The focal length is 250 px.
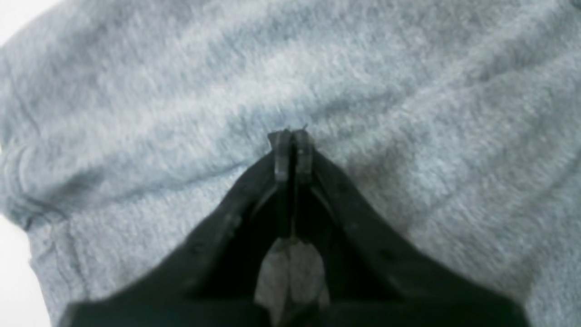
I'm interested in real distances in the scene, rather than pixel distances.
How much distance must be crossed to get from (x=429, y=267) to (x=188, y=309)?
50 mm

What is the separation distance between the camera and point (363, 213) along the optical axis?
0.239 feet

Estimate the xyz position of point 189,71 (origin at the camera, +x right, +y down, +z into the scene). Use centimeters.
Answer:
(-5.1, -4.6, 11.8)

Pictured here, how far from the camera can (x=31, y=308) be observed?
0.355ft

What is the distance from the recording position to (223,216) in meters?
0.073

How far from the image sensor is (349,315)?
41 mm

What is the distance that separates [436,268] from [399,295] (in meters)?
0.013

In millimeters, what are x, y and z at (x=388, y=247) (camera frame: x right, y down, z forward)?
(23, 20, 61)

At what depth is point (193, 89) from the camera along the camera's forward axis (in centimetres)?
11.8

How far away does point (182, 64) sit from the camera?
4.65 inches

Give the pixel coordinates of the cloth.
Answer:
[409, 91]

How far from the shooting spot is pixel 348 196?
0.080 m

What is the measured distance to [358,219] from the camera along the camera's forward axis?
70 millimetres
